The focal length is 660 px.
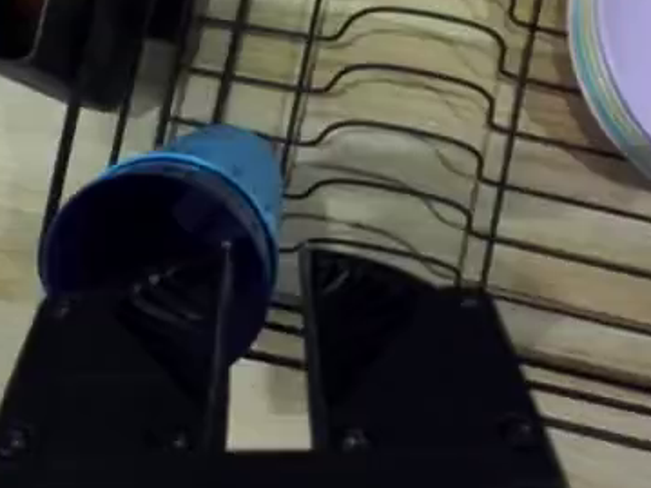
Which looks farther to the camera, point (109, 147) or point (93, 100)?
point (109, 147)

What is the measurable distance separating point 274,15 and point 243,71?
0.035 metres

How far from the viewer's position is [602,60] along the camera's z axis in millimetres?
286

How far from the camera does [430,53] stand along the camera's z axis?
1.159ft

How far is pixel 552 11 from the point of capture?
35.7cm

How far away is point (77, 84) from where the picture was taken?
0.835 ft

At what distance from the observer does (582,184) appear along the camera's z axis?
358 millimetres

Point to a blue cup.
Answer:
(169, 225)

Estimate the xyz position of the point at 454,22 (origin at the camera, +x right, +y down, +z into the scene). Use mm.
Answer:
(68, -118, 354)

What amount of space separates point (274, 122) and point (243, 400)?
0.479 feet

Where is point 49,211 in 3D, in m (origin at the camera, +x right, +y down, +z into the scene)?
(-0.107, -0.013, 0.249)

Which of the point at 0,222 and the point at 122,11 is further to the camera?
the point at 0,222

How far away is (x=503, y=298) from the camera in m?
0.354

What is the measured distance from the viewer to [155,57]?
342 mm

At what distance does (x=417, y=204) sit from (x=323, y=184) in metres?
0.050

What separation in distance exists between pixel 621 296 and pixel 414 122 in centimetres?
13.8

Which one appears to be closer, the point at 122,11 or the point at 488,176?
the point at 122,11

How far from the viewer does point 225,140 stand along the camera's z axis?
261 millimetres
